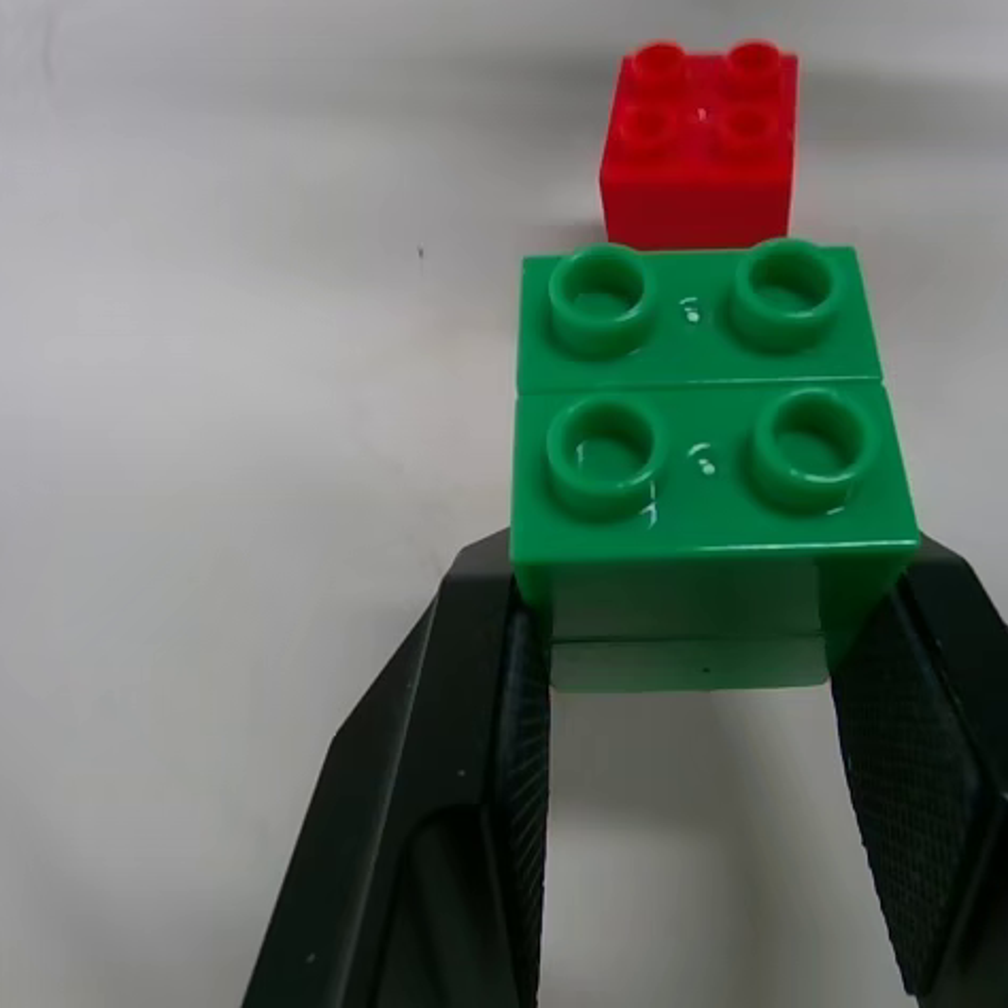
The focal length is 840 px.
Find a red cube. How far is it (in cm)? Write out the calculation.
Pixel: (696, 173)
Edge pixels: (607, 144), (794, 144)
Size in pixels = 794 − 607 = 187 px
Real size ≈ 3.0 cm
Distance = focal length × real size / size in pixels = 840 × 3.0 / 187 = 13.5 cm
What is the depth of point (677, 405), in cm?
7.9
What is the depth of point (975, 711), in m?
0.062
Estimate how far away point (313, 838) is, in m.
0.060
